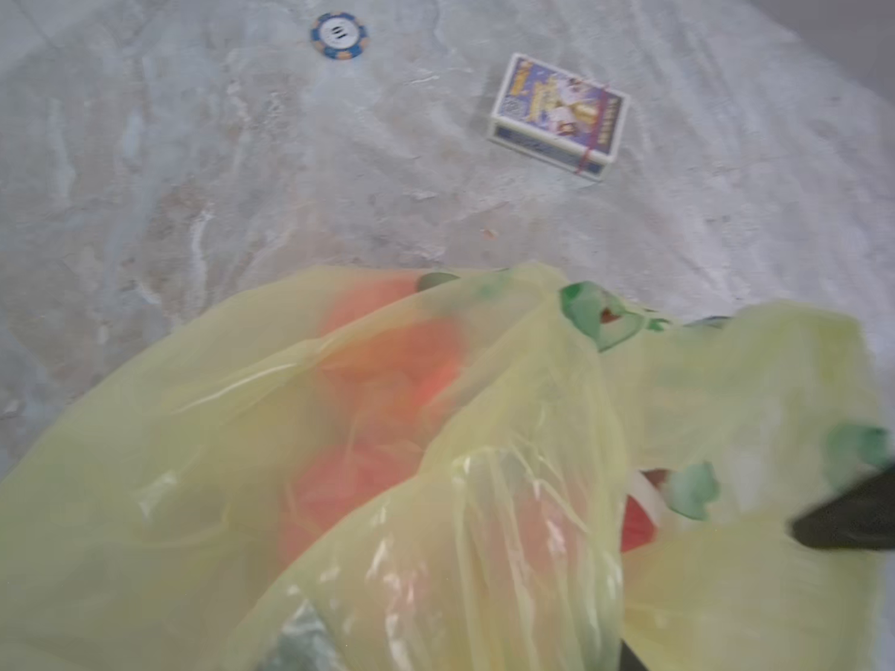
1. How would you describe where the small printed card box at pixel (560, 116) is, relative to the fingers, on all three gripper axes in millimeters? No need to be exact. Return JSON. Use signs: + is left and down and forward.
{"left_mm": -75, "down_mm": -113, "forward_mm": 271}
2. How would you describe where the blue-rimmed chip is, relative to the fingers, on all three gripper axes in millimeters? No need to be exact. Return JSON. Use signs: + is left and down and forward.
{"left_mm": 82, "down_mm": -161, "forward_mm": 298}
